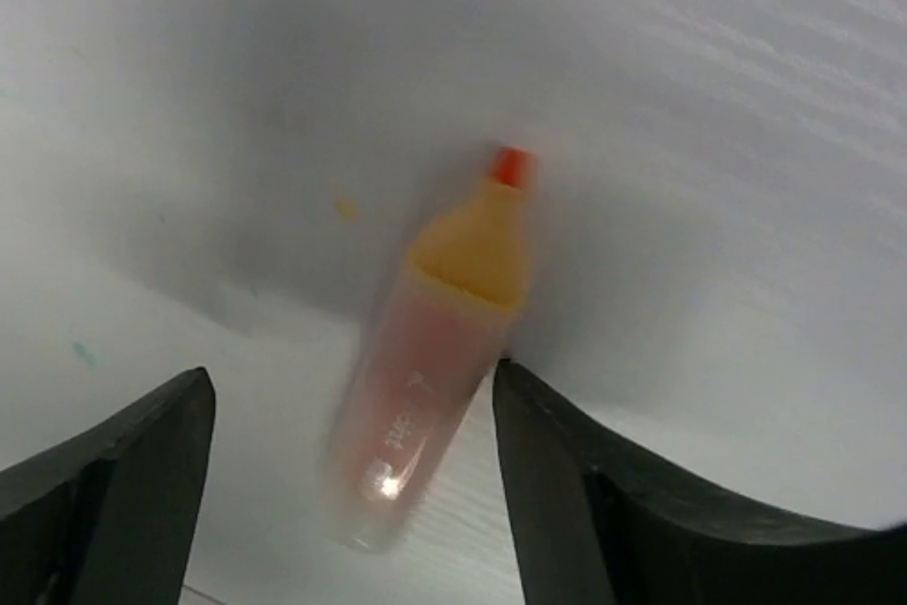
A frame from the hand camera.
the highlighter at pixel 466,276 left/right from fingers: 2.1 centimeters to the right
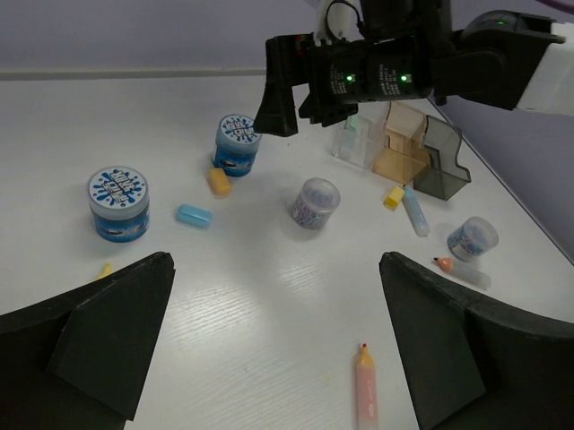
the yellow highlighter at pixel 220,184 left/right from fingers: 9.2 centimeters to the left
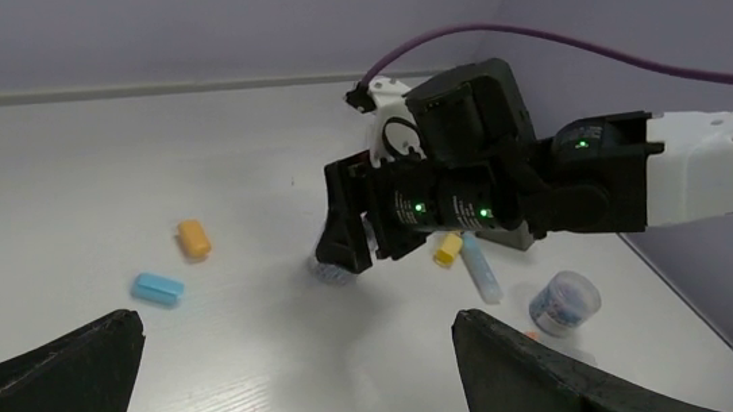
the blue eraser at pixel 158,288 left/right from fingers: 13.8 centimeters to the left
